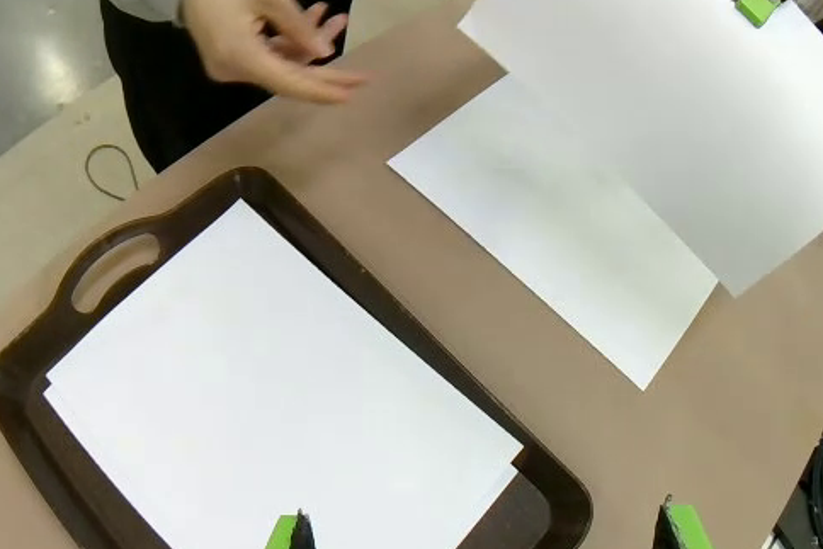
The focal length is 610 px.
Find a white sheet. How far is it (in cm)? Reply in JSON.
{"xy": [502, 167], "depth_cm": 54.9}
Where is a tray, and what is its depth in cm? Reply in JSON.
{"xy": [522, 541], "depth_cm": 43.0}
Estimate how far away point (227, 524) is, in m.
0.385
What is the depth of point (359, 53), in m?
0.563
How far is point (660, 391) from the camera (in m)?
0.505
